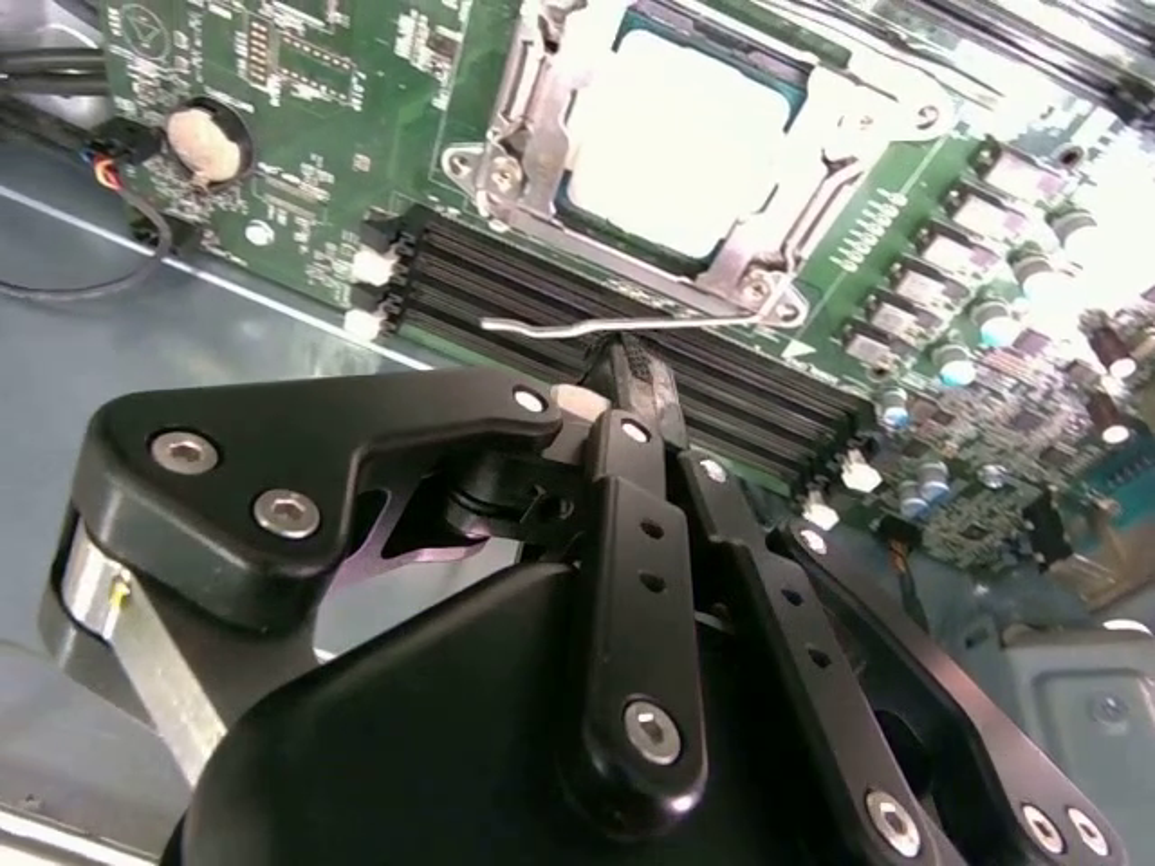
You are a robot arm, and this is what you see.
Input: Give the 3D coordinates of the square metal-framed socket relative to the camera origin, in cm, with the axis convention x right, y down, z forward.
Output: (-1.2, -6.9, 17.0)
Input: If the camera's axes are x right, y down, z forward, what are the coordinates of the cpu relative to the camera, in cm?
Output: (2.5, -6.4, 16.2)
